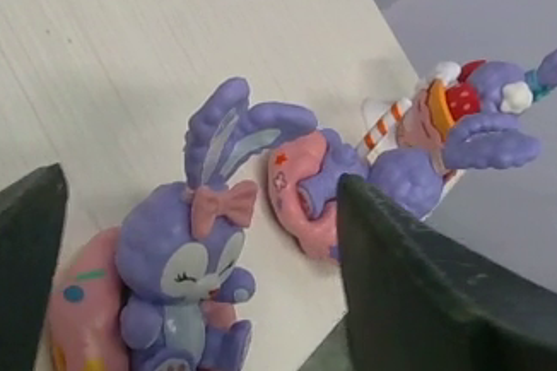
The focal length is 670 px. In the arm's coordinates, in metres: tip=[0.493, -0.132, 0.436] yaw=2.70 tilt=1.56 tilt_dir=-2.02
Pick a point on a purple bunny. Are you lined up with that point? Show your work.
Purple bunny: pixel (180, 241)
Spot straight below the gripper: (119, 234)
Error right in the picture ≈ 0.012 m
Error up in the picture ≈ -0.002 m
Picture right, in the arm's axes = (cos(yaw), sin(yaw)) = (cos(2.70), sin(2.70)) = (-0.904, 0.427)
Picture up, in the arm's axes = (-sin(yaw), cos(yaw)) = (-0.427, -0.904)
Move = error right × picture right + error up × picture up = 0.012 × (-0.904, 0.427) + (-0.002) × (-0.427, -0.904) = (-0.010, 0.007) m
Goal = tip + move = (0.493, -0.132) + (-0.010, 0.007) = (0.483, -0.125) m
Distance to move = √((-0.010)² + 0.007²) = 0.012 m
Lined up (within 0.02 m)? 0.012 < 0.02, so yes
